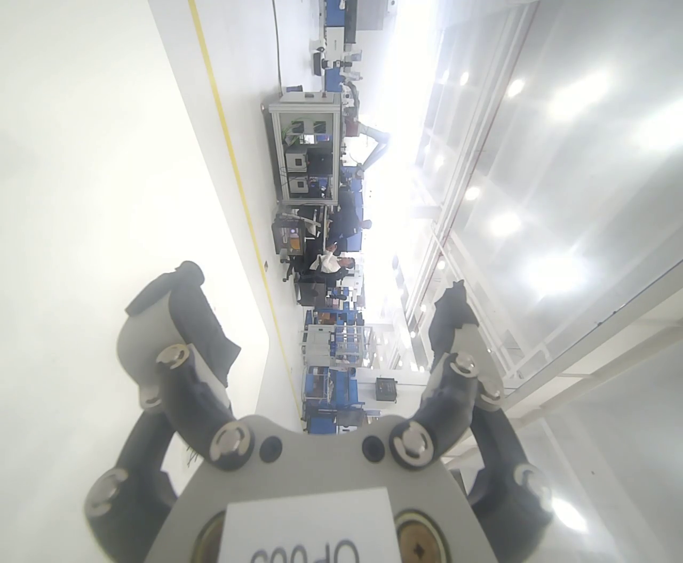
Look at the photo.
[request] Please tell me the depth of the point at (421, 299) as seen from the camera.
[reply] Around 26.5 feet.
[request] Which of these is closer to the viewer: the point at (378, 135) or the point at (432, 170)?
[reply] Looks like the point at (378, 135).
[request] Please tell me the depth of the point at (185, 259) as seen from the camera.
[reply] 1.4 feet, roughly.
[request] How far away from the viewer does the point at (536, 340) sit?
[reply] About 15.1 feet.
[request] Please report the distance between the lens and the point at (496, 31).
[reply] Around 16.9 feet.
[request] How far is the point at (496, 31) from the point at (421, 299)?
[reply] Roughly 22.0 feet in a straight line.
